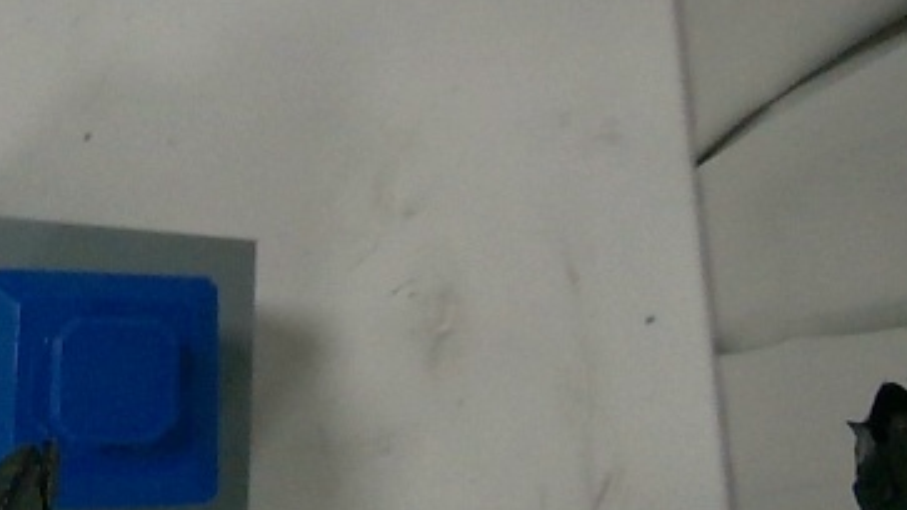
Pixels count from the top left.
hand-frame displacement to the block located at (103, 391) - Left: 2.0 inches, down: 1.7 inches, forward: 2.4 inches.
